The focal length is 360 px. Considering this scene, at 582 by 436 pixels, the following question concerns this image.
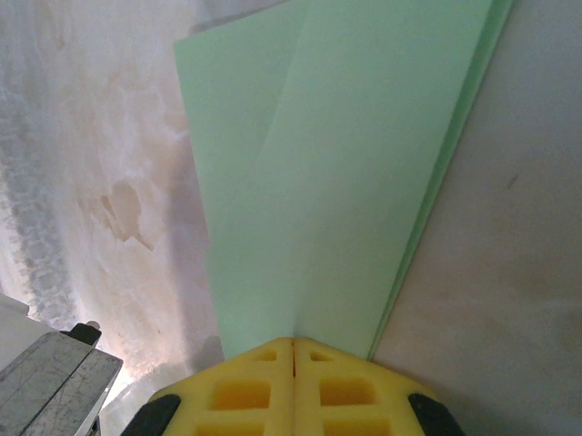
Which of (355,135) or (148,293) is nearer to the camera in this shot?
(355,135)

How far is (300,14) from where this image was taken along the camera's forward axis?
67 mm

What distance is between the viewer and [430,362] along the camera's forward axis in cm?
6.7

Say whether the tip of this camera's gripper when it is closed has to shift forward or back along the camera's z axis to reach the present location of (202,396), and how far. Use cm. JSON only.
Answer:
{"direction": "back", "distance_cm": 3.0}

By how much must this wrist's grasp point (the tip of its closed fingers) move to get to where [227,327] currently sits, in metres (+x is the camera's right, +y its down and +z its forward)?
(-0.020, -0.002, 0.018)

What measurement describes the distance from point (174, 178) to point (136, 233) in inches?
1.76

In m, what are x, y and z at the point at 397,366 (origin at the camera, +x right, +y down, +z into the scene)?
(0.022, 0.030, 0.073)

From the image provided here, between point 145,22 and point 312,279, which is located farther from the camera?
point 145,22

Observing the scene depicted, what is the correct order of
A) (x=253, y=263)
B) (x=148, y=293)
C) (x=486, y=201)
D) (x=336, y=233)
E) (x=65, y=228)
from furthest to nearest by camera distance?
(x=65, y=228), (x=148, y=293), (x=253, y=263), (x=336, y=233), (x=486, y=201)

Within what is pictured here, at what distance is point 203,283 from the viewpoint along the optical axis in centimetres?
11.8

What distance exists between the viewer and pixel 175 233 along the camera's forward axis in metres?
0.123

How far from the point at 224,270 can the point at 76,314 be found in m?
0.210

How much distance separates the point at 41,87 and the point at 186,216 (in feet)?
0.442

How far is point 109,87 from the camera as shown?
0.129 metres

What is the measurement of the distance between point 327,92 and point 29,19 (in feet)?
0.592

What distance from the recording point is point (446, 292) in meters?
0.062

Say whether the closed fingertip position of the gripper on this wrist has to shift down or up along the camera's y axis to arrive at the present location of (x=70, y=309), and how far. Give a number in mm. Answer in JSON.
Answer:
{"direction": "down", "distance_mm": 31}

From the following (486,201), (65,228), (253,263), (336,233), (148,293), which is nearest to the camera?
(486,201)

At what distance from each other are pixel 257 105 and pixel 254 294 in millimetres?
50

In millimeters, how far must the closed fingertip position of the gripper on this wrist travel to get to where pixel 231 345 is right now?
28

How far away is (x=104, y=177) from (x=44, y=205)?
12.2 cm

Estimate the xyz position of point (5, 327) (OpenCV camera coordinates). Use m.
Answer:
(-0.077, 0.029, 0.096)

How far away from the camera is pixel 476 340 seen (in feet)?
0.197

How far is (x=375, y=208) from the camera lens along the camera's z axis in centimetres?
6.7

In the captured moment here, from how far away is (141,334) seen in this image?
17.3 cm

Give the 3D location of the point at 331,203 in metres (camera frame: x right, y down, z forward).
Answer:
(0.008, -0.004, 0.074)

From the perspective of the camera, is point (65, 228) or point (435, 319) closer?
point (435, 319)
